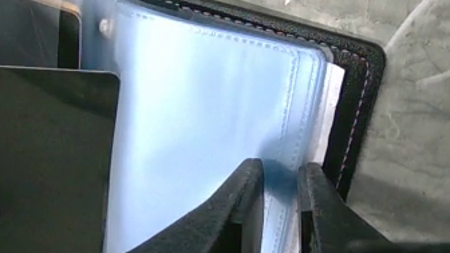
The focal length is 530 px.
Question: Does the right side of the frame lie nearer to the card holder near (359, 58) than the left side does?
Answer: Yes

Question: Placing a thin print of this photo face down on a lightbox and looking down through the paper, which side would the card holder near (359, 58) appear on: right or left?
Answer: Left

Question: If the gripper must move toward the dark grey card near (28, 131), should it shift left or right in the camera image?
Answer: Left

